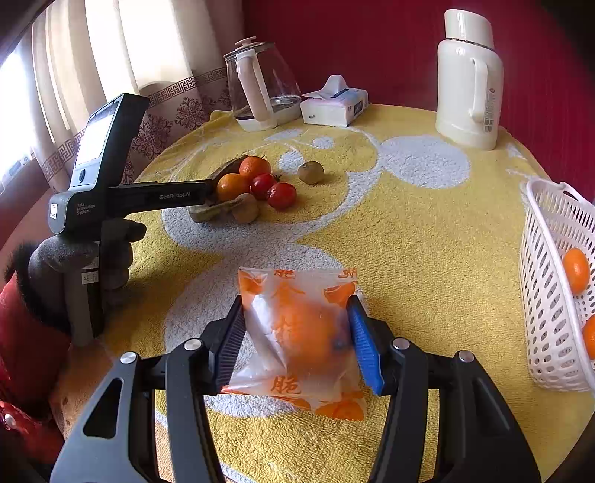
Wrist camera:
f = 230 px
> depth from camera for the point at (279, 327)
90 millimeters
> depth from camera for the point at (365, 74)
670 millimeters
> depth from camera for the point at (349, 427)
90 millimeters
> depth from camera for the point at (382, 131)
320 millimeters
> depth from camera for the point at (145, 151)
558 millimeters
